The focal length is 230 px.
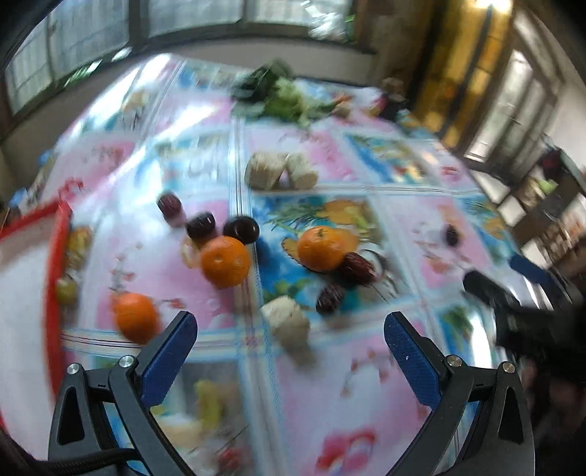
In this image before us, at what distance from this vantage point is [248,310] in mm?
159

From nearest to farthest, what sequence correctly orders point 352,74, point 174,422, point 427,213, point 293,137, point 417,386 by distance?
point 417,386 < point 174,422 < point 427,213 < point 293,137 < point 352,74

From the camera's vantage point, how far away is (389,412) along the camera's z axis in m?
0.12

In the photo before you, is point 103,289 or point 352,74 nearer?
point 103,289

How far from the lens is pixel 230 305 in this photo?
15.9cm

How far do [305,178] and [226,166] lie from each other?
3.80 inches

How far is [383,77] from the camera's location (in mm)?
1063

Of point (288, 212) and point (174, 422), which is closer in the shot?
point (174, 422)

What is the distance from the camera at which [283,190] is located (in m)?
0.23

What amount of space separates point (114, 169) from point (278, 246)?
0.847ft

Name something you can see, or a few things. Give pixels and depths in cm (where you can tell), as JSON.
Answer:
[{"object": "red tray", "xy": [55, 293]}, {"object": "tangerines", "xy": [225, 260], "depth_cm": 14.5}]

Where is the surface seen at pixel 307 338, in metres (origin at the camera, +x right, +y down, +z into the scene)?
(0.012, 0.065, 0.152)

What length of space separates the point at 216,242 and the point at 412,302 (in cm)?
17.0

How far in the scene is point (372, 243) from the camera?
0.21 meters

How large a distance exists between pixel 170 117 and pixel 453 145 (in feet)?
5.79

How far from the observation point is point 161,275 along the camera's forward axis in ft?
0.54

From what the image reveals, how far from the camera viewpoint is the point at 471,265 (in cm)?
20.7

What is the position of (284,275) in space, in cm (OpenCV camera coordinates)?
(-0.5, 2.2, 17.8)
